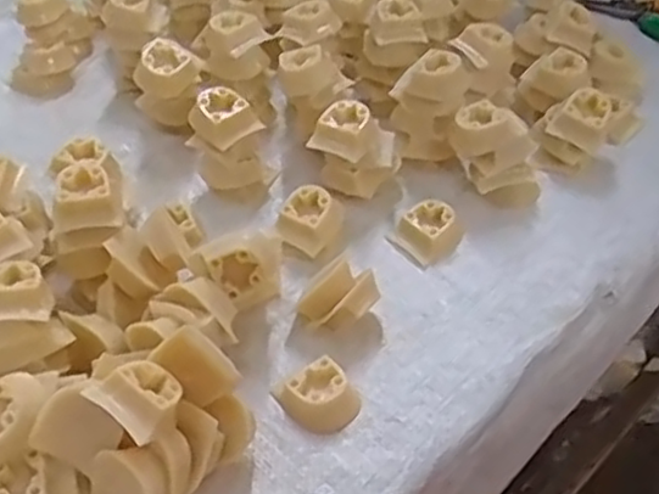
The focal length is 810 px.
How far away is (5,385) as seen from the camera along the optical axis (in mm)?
401

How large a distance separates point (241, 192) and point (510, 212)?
0.188 metres

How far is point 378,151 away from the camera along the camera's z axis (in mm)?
545

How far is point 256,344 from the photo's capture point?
0.491 metres

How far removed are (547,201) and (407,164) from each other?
103mm

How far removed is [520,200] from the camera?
1.804 feet

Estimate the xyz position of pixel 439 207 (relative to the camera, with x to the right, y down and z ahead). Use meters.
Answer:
(0.073, -0.026, 0.534)

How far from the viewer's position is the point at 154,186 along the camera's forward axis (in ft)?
1.926

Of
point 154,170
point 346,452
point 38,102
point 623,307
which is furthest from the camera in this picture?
point 38,102

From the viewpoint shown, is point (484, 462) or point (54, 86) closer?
point (484, 462)

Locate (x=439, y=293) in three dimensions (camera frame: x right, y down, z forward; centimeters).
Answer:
(6.9, 2.9, 50.2)

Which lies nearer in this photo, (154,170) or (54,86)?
(154,170)

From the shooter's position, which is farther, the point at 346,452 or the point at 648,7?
the point at 648,7

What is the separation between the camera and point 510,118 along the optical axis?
0.514 metres

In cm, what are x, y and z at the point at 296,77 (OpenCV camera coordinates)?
(-2.3, -11.8, 56.4)

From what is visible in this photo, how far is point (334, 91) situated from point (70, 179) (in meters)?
0.200

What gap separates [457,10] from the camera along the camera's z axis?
65.9 cm

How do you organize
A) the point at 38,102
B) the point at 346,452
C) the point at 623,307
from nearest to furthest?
1. the point at 346,452
2. the point at 623,307
3. the point at 38,102

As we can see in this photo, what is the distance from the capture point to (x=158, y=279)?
473 millimetres

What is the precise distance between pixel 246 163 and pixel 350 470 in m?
0.237

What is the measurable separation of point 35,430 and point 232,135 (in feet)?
0.771

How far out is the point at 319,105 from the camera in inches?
22.29

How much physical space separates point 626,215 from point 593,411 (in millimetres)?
768
